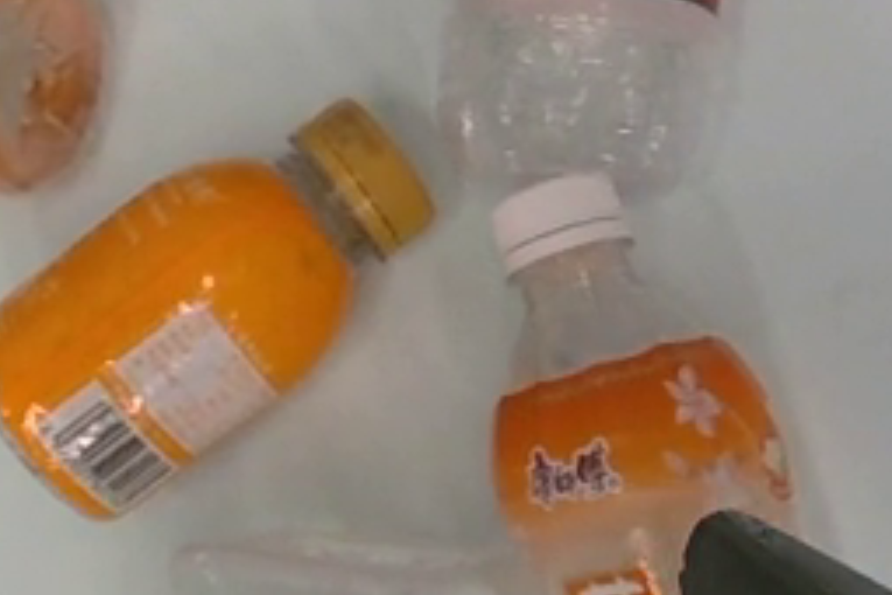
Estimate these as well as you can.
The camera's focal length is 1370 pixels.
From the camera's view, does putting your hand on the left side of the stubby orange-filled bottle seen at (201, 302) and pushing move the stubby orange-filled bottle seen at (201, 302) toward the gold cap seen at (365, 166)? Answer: yes
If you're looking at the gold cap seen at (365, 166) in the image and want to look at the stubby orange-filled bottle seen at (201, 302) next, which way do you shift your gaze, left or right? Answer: left
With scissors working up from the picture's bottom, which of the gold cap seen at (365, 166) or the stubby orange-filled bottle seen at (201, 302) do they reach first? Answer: the stubby orange-filled bottle
